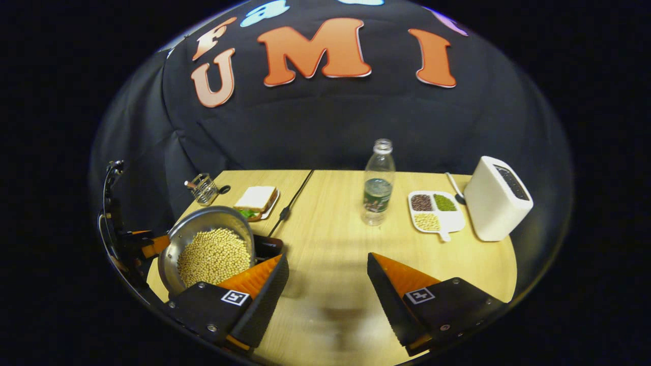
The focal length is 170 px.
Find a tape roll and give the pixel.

no tape roll visible

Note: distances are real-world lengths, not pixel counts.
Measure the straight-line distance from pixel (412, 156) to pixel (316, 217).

43.9 cm

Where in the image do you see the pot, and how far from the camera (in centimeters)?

(203, 223), 31.4 cm

